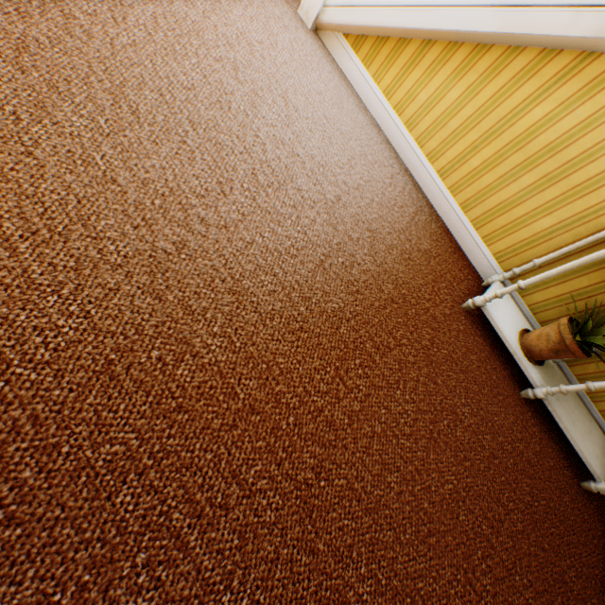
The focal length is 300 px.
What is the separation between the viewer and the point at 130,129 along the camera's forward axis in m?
1.38

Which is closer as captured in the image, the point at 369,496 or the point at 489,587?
the point at 369,496

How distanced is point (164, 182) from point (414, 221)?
5.84 ft

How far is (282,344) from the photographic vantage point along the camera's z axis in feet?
4.48

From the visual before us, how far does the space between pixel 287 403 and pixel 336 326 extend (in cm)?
48

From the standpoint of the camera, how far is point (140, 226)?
4.06 ft

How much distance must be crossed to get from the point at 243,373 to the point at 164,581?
0.65 meters

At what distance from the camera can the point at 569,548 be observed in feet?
6.04

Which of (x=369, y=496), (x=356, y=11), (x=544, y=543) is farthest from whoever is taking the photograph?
(x=356, y=11)

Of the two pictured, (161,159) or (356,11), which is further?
(356,11)

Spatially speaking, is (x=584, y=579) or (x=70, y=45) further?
(x=584, y=579)

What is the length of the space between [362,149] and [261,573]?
2551mm

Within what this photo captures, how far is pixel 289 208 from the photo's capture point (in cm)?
171

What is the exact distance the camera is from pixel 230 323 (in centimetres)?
128

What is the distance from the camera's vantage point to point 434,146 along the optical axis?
2410 millimetres

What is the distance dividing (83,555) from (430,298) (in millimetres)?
2060

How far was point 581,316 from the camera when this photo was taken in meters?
2.04

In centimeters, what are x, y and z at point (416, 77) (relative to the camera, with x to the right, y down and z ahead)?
(87, -172, 231)

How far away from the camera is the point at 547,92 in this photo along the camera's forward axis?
1861mm

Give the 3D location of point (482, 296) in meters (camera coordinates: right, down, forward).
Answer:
(1.25, -0.04, 2.10)

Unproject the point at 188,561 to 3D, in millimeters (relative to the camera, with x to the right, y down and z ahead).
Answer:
(-349, 793, 928)

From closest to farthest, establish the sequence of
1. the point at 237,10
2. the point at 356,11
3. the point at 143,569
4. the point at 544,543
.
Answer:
the point at 143,569 → the point at 544,543 → the point at 237,10 → the point at 356,11

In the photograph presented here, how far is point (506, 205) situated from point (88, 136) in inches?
102
